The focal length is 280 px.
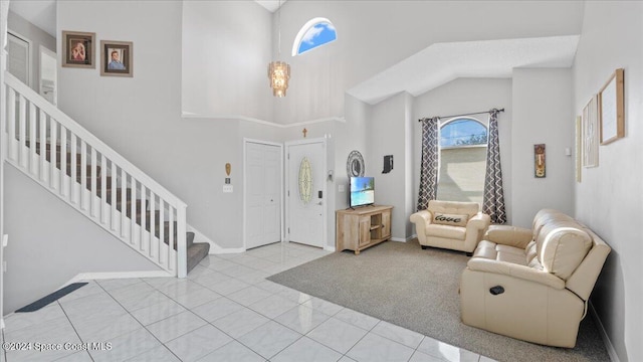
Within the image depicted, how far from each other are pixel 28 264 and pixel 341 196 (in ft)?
14.0

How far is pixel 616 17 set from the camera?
6.73 ft

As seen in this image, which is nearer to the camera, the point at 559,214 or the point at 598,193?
the point at 598,193

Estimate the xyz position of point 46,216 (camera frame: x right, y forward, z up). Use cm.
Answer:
(-323, 327, -42)

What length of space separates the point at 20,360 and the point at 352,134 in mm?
4973

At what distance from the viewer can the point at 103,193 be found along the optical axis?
338 cm

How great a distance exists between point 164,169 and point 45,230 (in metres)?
1.67

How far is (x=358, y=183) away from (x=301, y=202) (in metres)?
1.13

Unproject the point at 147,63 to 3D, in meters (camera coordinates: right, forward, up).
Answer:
(-2.89, 4.61, 1.94)

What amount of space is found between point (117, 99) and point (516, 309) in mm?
5866

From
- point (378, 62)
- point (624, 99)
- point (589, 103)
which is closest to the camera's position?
point (624, 99)

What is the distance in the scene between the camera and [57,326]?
242 centimetres

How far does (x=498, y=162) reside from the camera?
5.07m

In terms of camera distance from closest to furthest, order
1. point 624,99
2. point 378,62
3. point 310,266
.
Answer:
point 624,99 → point 310,266 → point 378,62

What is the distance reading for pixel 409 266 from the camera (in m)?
4.07

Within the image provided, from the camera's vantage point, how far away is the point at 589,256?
2.06 m

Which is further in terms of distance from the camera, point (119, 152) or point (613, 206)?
point (119, 152)

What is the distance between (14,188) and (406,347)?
14.5ft

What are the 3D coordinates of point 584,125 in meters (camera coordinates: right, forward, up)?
(2.91, 3.08, 0.62)

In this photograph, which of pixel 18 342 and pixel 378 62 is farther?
pixel 378 62

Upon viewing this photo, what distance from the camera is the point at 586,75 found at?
3070 millimetres

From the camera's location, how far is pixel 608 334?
2154 mm

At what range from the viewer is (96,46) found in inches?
173
